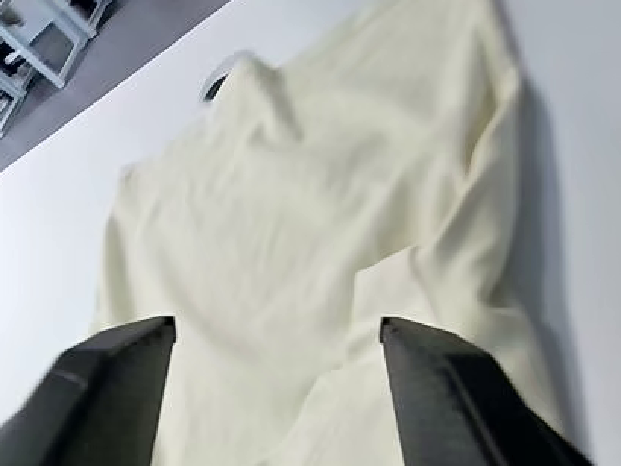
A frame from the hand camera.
The surface at [132, 346] vs the surface at [195, 333]: is the first one nearer the camera? Write 1 for yes and 0 for no.
Answer: 1
Find which of the surface at [504, 81] and the surface at [245, 229] lies farther from the camera.
Answer: The surface at [245, 229].
Check whether the distance from the camera to the surface at [307, 87] is below 800 millimetres. Write 1 for yes and 0 for no.
Answer: 1
how much further back is the surface at [498, 11] compared to the surface at [310, 410]
In mm, please.
Answer: About 78 millimetres.
